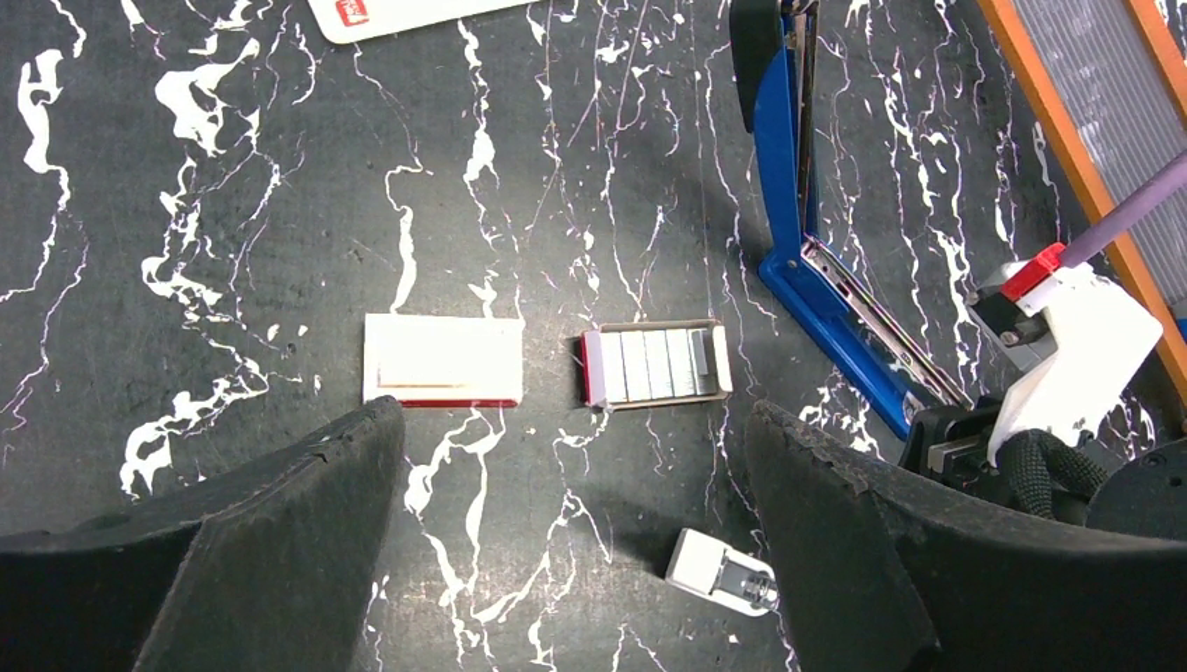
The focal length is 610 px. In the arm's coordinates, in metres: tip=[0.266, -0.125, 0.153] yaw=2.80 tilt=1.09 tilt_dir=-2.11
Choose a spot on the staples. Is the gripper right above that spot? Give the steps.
Staples: at (654, 364)
Where the gripper would land: (469, 430)
Gap right in the picture ≈ 0.092 m
Gap up in the picture ≈ 0.034 m
Picture right, in the arm's axes = (cos(yaw), sin(yaw)) = (cos(2.80), sin(2.80)) = (-0.942, 0.335)
Picture up, in the arm's axes = (-sin(yaw), cos(yaw)) = (-0.335, -0.942)
Move = gap right × picture right + gap up × picture up = 0.092 × (-0.942, 0.335) + 0.034 × (-0.335, -0.942) = (-0.098, -0.001) m
New position = tip + move = (0.266, -0.125) + (-0.098, -0.001) = (0.168, -0.126) m
Length of the move = √((-0.098)² + (-0.001)²) = 0.098 m
Lined up (within 0.02 m)? 0.098 ≥ 0.02, so no
